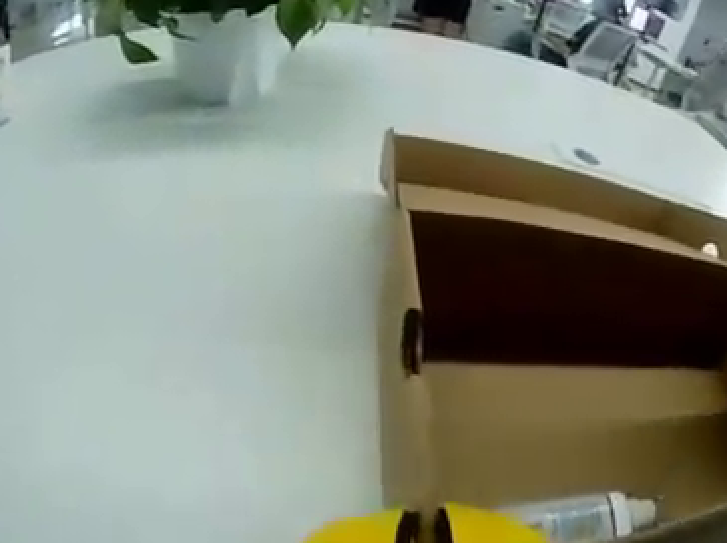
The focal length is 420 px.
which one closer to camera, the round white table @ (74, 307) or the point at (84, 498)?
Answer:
The closer one is the point at (84, 498).
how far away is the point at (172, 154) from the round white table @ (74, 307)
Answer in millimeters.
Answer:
I'd say 204 millimeters.
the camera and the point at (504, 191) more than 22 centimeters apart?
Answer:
yes
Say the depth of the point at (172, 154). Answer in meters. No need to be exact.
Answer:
Maybe 0.39 meters.
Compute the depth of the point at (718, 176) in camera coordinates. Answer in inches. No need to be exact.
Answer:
Depth: 24 inches.
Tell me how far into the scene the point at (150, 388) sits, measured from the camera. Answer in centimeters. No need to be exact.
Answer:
I'd estimate 21 centimeters.
